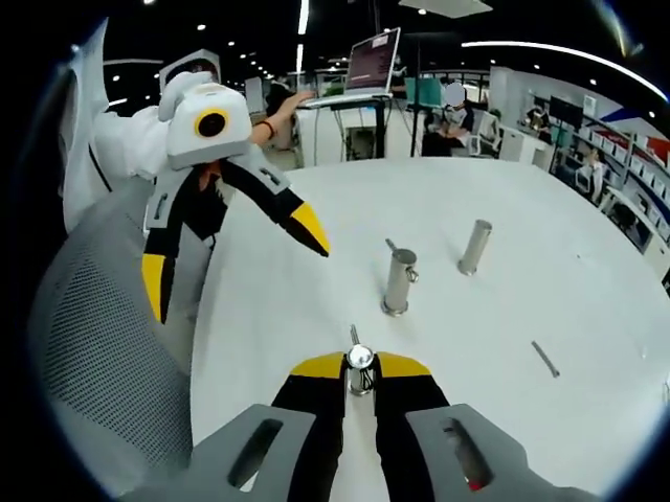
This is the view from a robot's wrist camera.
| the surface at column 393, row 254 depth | 16.9 cm |
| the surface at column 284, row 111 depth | 52.7 cm |
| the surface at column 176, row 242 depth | 13.6 cm |
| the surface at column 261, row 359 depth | 16.9 cm |
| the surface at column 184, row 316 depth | 20.4 cm |
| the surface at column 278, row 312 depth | 20.7 cm |
